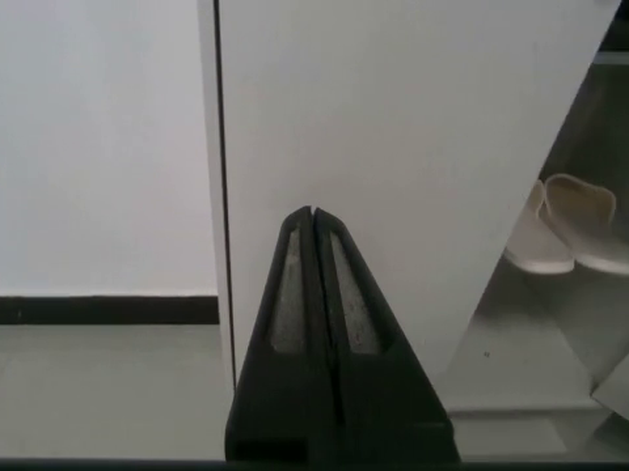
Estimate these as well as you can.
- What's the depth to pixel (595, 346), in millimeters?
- 549 mm
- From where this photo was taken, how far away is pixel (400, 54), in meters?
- 0.237 m
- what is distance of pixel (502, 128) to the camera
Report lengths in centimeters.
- 27.6 cm
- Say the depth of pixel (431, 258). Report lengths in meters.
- 0.338 m
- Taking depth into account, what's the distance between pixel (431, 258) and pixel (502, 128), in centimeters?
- 10.7 cm
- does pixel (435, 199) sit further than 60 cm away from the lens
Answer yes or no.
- no
